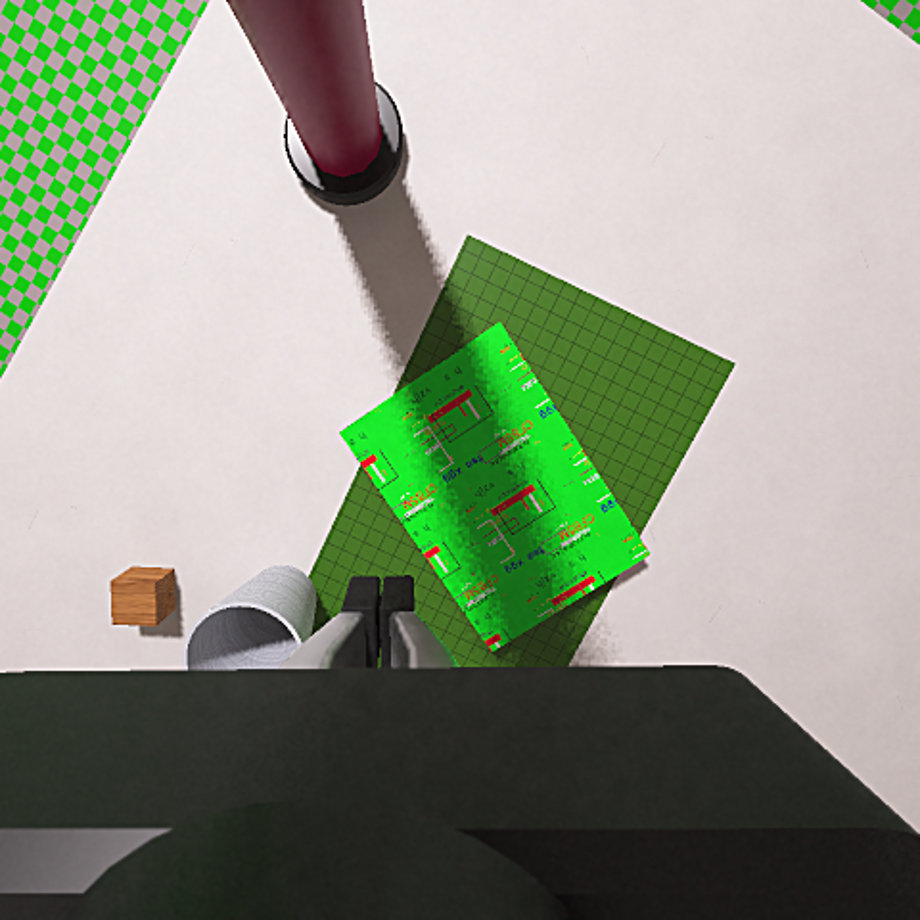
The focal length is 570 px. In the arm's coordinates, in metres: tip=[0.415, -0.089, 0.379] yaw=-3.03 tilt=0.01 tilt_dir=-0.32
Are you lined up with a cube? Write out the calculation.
Cube: at (142, 597)
Going straight down, the gripper lands at: (405, 460)
Offset right in the image ≈ -0.217 m
Offset up in the image ≈ -0.107 m
Image right, in the arm's axes = (cos(yaw), sin(yaw)) = (cos(-3.03), sin(-3.03)) = (-0.994, -0.111)
Image up, in the arm's axes = (-sin(yaw), cos(yaw)) = (0.111, -0.994)
Move = offset right × image right + offset up × image up = -0.217 × (-0.994, -0.111) + (-0.107) × (0.111, -0.994) = (0.204, 0.130) m
Goal = tip + move = (0.415, -0.089) + (0.204, 0.130) = (0.619, 0.041) m
Distance to move = √(0.204² + 0.130²) = 0.242 m
Lined up (within 0.02 m)? 0.242 ≥ 0.02, so no
